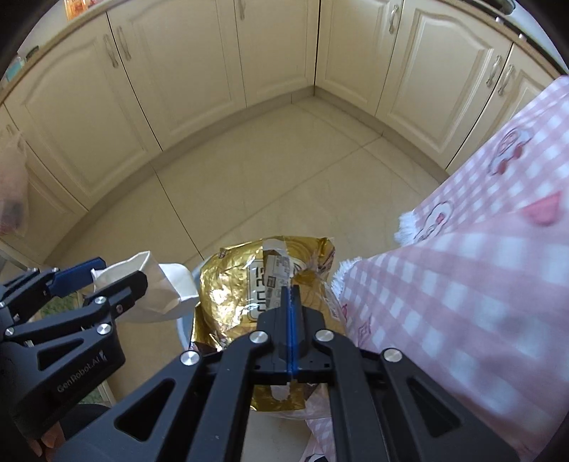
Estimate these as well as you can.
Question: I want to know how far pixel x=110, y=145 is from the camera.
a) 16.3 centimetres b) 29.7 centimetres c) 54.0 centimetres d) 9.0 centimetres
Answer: c

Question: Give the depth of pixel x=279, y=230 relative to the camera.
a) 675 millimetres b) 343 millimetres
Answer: a

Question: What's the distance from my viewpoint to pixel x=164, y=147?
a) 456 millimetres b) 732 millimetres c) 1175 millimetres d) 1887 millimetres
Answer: b

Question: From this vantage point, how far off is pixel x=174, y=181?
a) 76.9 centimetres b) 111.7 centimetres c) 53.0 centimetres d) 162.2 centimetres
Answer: a

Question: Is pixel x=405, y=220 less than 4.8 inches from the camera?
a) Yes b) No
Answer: b

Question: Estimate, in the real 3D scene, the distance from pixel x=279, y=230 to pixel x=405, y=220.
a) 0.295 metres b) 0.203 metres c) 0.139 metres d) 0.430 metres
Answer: d

